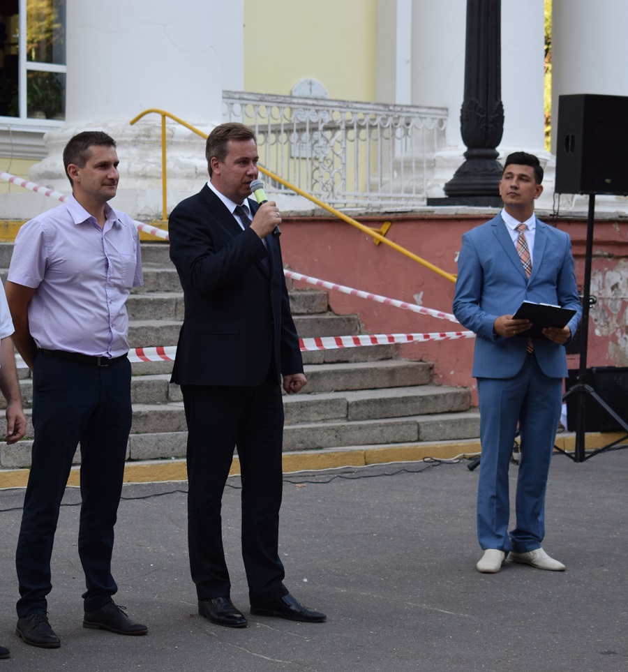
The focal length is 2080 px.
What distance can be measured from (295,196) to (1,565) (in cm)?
1219

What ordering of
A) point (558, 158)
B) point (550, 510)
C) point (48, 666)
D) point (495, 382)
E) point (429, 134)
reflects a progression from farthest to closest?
point (429, 134), point (558, 158), point (550, 510), point (495, 382), point (48, 666)

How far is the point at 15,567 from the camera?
9902mm

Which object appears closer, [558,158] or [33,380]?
[33,380]

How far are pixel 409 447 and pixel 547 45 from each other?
34.6m

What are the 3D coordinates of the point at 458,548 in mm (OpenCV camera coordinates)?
(760, 1118, 10963)

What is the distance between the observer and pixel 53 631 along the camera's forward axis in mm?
8057

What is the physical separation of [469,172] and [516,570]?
7791 mm

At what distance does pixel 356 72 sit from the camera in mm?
27595

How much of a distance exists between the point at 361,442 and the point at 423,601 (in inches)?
253

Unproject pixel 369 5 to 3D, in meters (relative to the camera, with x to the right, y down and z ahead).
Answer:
(0.74, -4.41, 27.78)

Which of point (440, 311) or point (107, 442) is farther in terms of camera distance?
point (440, 311)

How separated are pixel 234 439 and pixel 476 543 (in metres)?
2.90

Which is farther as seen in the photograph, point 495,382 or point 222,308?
point 495,382

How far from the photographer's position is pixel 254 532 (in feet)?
28.5

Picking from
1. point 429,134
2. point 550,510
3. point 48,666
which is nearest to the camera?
point 48,666

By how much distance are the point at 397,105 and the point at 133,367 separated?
8.19 m

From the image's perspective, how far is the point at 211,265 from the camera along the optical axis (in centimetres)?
815

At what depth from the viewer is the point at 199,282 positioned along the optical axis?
8.22 meters

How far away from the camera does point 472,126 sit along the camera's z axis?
56.3 ft

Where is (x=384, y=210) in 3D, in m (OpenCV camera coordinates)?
(0.62, -1.11, 18.46)

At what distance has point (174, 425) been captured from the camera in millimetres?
14496

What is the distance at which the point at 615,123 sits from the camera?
51.3ft
